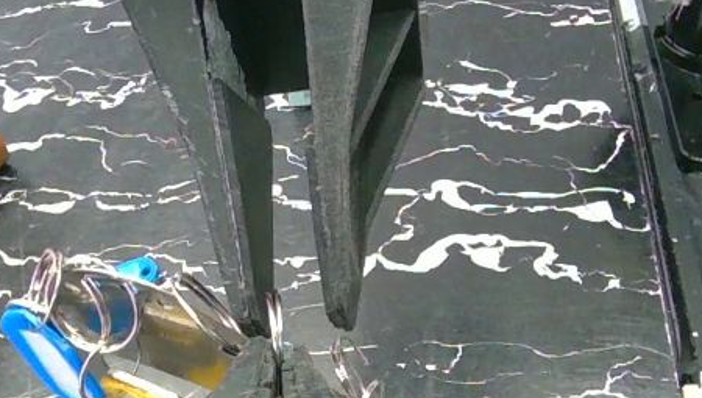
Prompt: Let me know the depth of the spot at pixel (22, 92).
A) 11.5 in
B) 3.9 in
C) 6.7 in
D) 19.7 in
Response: D) 19.7 in

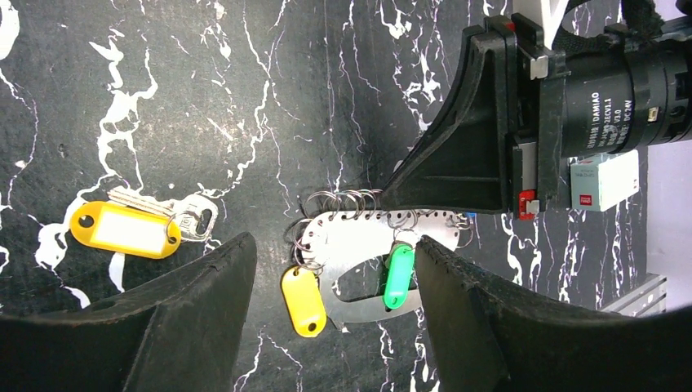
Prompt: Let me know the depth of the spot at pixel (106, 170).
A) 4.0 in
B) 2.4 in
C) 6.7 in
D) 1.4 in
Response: C) 6.7 in

